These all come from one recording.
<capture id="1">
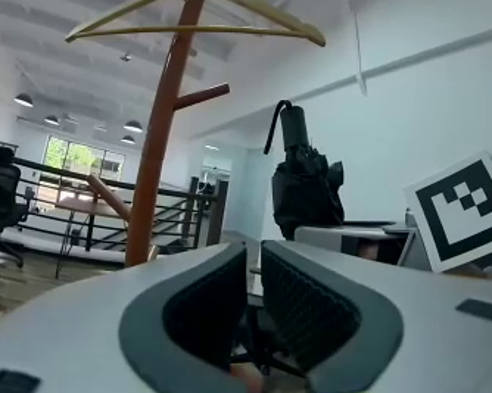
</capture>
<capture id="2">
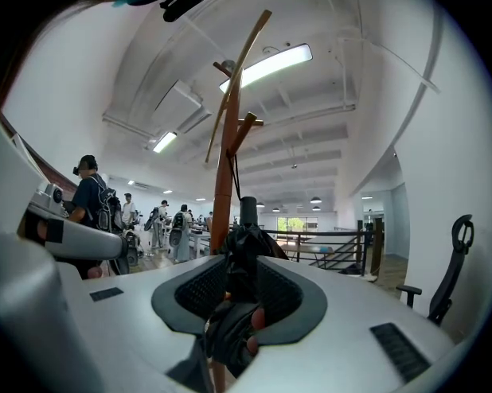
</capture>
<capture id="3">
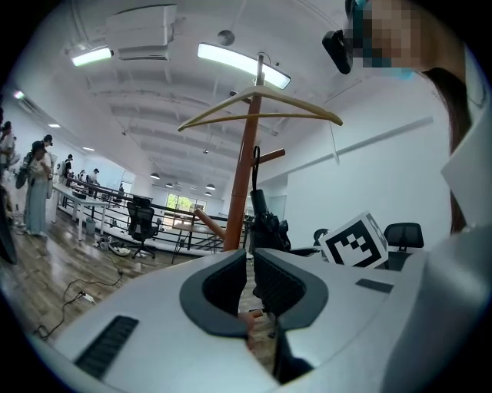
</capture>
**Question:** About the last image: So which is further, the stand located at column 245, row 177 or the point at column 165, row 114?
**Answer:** the point at column 165, row 114

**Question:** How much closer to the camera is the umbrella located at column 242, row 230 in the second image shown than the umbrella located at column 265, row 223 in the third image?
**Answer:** 0.05 m

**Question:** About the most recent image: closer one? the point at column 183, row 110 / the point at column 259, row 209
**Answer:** the point at column 259, row 209

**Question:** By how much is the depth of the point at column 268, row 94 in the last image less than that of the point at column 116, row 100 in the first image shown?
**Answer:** 4.06 m

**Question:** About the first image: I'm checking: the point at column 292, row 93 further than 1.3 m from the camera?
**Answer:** yes

